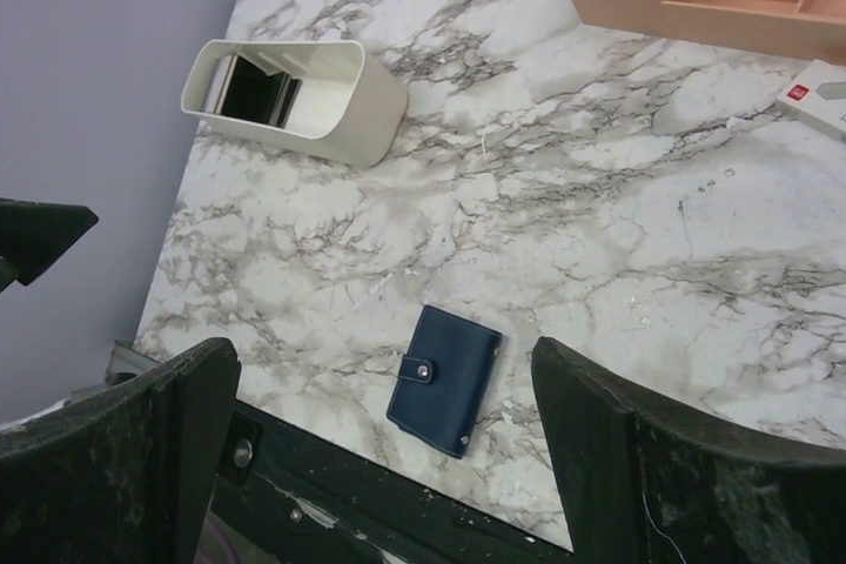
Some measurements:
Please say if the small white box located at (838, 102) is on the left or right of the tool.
Right
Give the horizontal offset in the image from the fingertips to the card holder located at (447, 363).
Right by 4.4 centimeters
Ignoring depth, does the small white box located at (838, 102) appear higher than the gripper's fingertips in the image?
Yes
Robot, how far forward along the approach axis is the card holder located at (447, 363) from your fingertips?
13.6 centimeters
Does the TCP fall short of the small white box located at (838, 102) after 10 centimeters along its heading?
Yes
